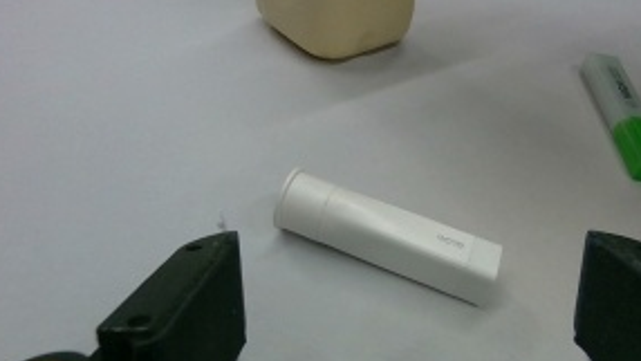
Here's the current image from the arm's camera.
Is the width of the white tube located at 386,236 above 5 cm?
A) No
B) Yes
A
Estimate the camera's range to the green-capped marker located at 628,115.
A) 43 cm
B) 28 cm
B
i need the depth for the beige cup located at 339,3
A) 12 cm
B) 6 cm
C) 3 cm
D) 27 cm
D
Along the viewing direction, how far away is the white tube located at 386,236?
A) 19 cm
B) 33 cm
A
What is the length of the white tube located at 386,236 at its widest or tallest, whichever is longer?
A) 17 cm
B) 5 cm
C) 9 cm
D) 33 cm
C
